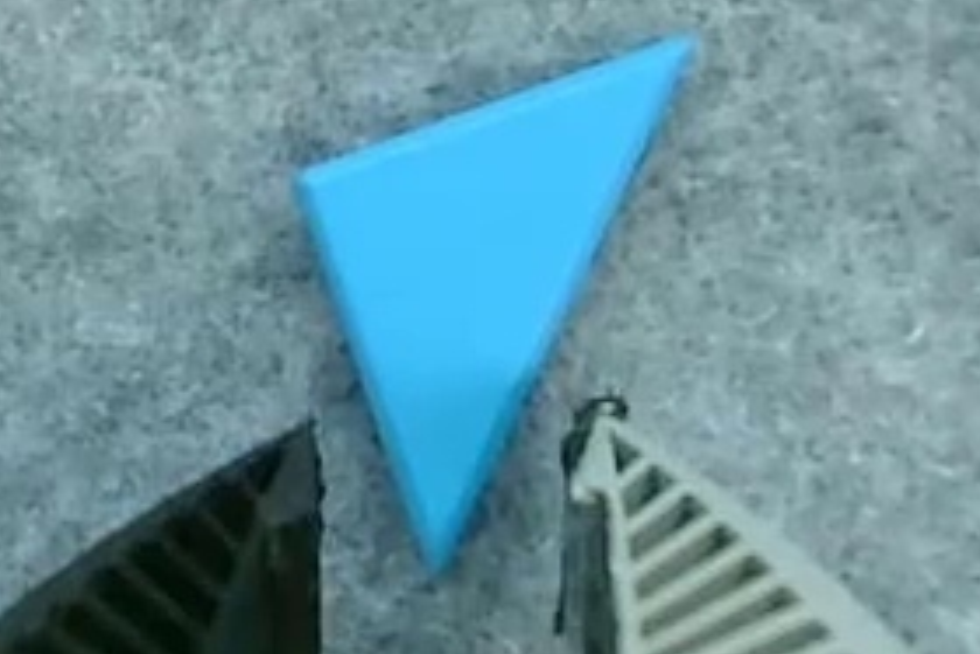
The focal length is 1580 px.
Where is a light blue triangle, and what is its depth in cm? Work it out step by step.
Location: (460, 229)
Edges: (298, 178), (566, 308)
Size in the image = sqrt((566 - 298)^2 + (308 - 178)^2) = 298 px
Actual size: about 2.4 cm
Distance = focal length * actual size / size in the image = 1580 * 2.4 / 298 = 12.7 cm
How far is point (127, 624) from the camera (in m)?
0.105
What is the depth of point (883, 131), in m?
0.131
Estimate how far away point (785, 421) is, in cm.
13.1
